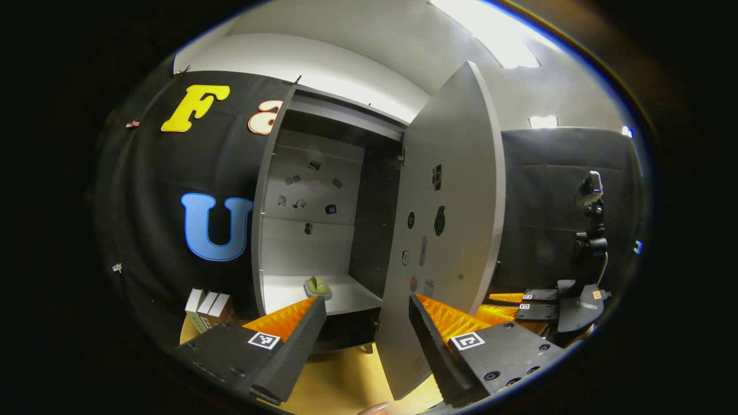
please estimate depth for the surface at (x=307, y=83)
Give it in cm. Answer in a sentence.
=> Looking through the camera, the surface at (x=307, y=83) is about 83.0 cm away.
Give me the range from the camera to the surface at (x=410, y=215). Give it in cm. Answer in a sentence.
=> By my estimate, the surface at (x=410, y=215) is 43.0 cm from the camera.
From this vantage point, how far off is the surface at (x=350, y=337) in cm? Answer in a sentence.
=> The surface at (x=350, y=337) is at a depth of 49.0 cm.
Depth reading at the surface at (x=282, y=242) in cm? Answer in a sentence.
=> Seen from the camera, the surface at (x=282, y=242) lies at a depth of 62.0 cm.
Need depth of the surface at (x=251, y=146) from the camera. Give it in cm. Answer in a sentence.
=> From where the picture was taken, the surface at (x=251, y=146) is about 62.7 cm away.
Depth of the surface at (x=261, y=143) from the viewer in cm? Answer in a sentence.
=> The surface at (x=261, y=143) appears at a camera distance of 65.2 cm.
